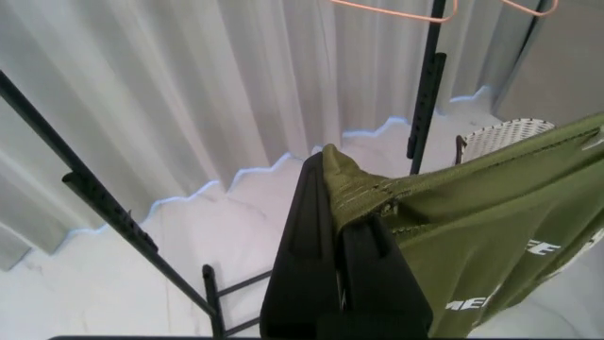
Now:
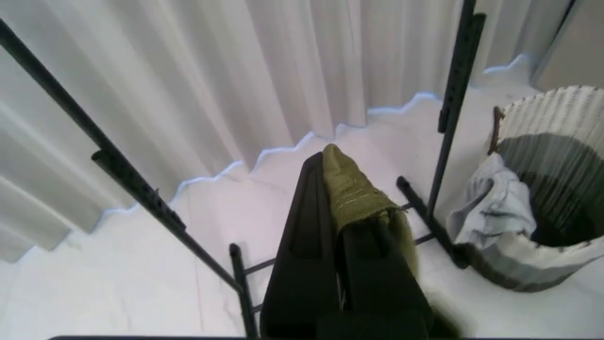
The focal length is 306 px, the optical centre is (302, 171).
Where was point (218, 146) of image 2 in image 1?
[194, 166]
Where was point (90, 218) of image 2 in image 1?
[54, 238]
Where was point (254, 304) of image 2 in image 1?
[227, 328]
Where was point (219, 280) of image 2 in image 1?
[190, 304]
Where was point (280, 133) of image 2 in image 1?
[257, 154]
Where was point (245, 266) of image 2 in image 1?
[219, 288]
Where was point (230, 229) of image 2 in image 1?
[204, 249]
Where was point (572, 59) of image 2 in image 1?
[526, 93]
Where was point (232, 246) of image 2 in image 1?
[206, 267]
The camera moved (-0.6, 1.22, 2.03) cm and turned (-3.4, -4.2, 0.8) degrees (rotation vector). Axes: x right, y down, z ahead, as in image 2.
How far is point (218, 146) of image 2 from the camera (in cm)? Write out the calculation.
In image 1: (194, 166)
Lens distortion: small
Corrected for the turn = (194, 166) rotated by (3.4, 4.2, -0.8) degrees = (218, 149)
Parallax in y = 149 - 146 = 3 px, too small to triangulate
Estimated depth: about 137.3 cm
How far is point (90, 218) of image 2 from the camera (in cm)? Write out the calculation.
In image 1: (54, 238)
Lens distortion: too large to triangulate
Estimated depth: about 138.1 cm
